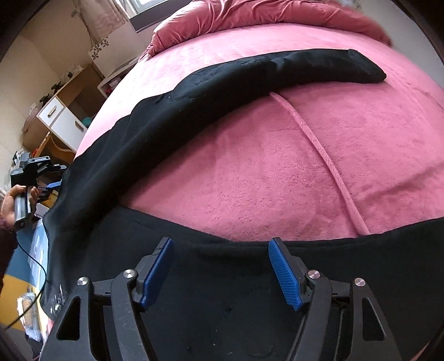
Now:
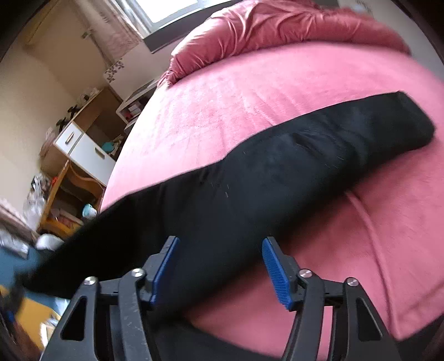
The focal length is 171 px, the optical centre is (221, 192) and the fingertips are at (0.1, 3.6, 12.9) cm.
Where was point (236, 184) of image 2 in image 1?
[179, 92]
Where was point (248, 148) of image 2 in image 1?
[193, 74]
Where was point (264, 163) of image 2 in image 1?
[202, 78]
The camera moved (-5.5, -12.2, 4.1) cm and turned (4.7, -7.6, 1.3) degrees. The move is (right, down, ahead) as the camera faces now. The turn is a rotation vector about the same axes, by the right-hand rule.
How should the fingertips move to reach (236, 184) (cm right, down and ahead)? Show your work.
In image 1: (179, 92)
Lens distortion: too large to triangulate
Depth by eye ~ 18.8 cm
Right of the camera = (x - centre x) * depth / focal length = (236 - 221) * 18.8 / 171 = 1.6 cm
Down from the camera = (y - centre y) * depth / focal length = (184 - 192) * 18.8 / 171 = -0.9 cm
From the fingertips = (right, down, depth) - fingertips = (1.6, -0.9, 18.8) - (0.1, 3.6, 12.9) = (1.5, -4.5, 5.9) cm
Would the fingertips close on that exact spot? no
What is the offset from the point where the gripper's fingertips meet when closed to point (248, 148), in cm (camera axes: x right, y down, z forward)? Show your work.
In image 1: (193, 74)
Lens distortion: too large to triangulate
Depth by eye ~ 21.3 cm
Right of the camera ~ 3.4 cm
Down from the camera ~ -5.7 cm
From the fingertips = (right, down, depth) - fingertips = (3.4, -5.7, 21.3) - (0.1, 3.6, 12.9) = (3.3, -9.3, 8.4) cm
Would the fingertips close on that exact spot? no
